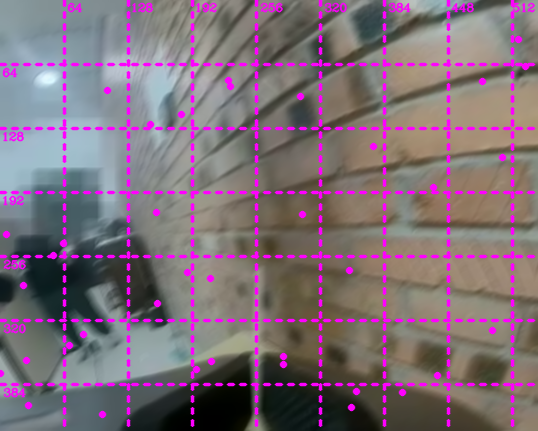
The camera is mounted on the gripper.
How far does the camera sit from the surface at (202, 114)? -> Approximately 463 millimeters.
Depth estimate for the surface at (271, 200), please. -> It's about 350 millimeters away.
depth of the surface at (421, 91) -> 160 millimeters, roughly.
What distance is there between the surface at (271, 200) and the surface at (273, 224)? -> ~41 millimeters
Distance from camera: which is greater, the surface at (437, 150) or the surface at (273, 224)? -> I'd go with the surface at (273, 224).
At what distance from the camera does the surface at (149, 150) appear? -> Close to 921 millimeters.
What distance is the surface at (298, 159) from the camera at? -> 289 millimeters.
